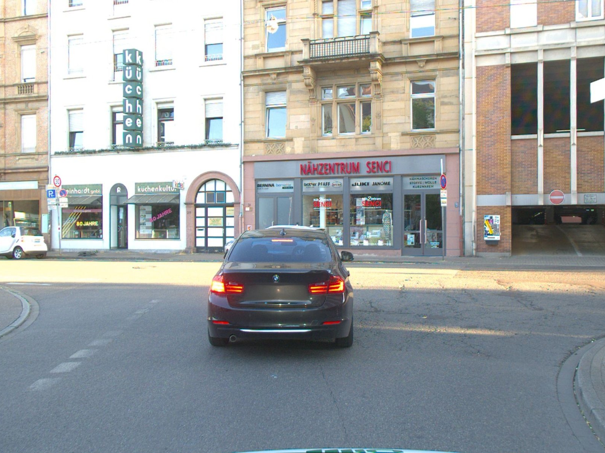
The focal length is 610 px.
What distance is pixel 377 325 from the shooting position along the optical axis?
9055 mm

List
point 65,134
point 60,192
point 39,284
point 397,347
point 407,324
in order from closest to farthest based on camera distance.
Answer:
point 397,347, point 407,324, point 39,284, point 60,192, point 65,134

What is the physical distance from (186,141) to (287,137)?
555 cm

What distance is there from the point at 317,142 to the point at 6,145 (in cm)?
1885

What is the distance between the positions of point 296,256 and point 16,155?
107 feet

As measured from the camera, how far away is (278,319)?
667cm

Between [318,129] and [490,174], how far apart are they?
8231 mm

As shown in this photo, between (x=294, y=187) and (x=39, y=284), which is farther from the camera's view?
(x=294, y=187)

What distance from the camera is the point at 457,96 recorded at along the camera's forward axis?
88.2ft

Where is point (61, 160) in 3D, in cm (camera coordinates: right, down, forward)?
(-1336, -351, 3425)

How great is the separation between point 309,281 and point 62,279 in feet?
40.7

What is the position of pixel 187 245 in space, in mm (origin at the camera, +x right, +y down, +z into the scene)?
(-5873, 919, 31496)

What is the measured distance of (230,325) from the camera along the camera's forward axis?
6.76m

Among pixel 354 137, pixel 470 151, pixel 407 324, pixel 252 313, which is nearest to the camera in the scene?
pixel 252 313

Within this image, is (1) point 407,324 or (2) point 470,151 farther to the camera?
(2) point 470,151

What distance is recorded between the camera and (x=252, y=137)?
3029cm

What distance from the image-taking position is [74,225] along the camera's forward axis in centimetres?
3474

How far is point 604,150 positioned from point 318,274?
22312mm

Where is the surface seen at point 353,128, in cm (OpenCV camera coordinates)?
(288, -530, 3444)

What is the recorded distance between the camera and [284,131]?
114 feet

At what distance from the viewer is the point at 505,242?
26206mm

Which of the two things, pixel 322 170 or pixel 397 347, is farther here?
pixel 322 170

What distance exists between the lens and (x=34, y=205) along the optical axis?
3936 cm
